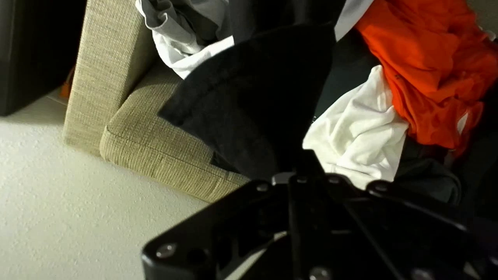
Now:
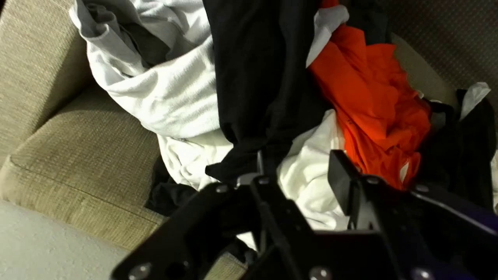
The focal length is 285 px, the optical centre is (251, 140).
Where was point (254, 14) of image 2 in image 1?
out of view
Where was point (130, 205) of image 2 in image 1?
[198, 162]
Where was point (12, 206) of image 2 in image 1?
[112, 165]
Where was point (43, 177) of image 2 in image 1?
[132, 141]
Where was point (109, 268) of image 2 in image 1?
[187, 213]
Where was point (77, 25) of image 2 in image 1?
[142, 15]
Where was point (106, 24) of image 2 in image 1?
[164, 13]
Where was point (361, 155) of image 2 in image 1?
[409, 109]
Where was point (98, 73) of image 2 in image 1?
[163, 52]
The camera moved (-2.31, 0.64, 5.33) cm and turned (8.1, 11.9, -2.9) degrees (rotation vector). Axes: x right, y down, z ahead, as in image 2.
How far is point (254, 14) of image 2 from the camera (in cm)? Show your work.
Same point in image 1: out of view, so can't triangulate
Estimated depth ≈ 40.2 cm
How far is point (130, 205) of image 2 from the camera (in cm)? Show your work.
Same point in image 1: (198, 162)
Lens distortion: small
With the camera's turn undone = (198, 162) rotated by (-8.1, -11.9, 2.9) degrees = (129, 202)
Parallax in y = 202 − 205 = -3 px, too small to triangulate
Estimated depth ≈ 53.3 cm
